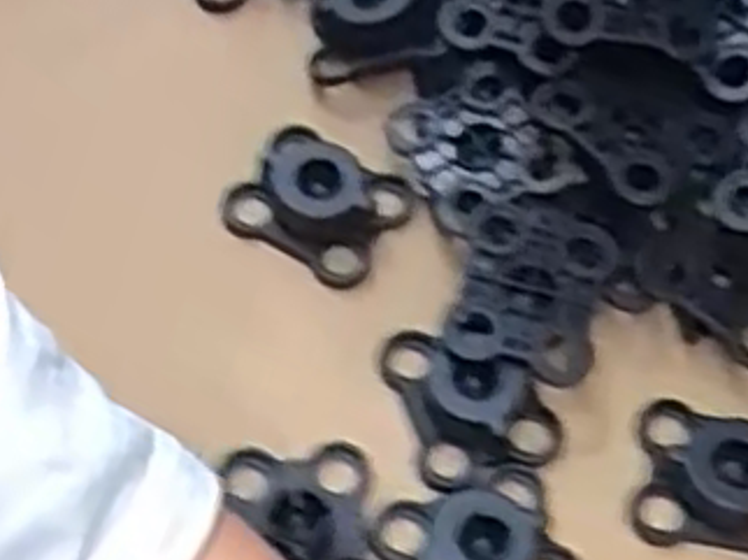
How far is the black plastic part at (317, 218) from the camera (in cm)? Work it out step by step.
Opposite edges: (227, 193), (371, 270)
Actual span ≈ 5.8 cm
Span in the image = √((371 - 227)² + (270 - 193)²) = 163 px
Focal length ≈ 1310 px
Distance = focal length · actual span / span in the image = 1310 · 5.8 / 163 = 46.6 cm
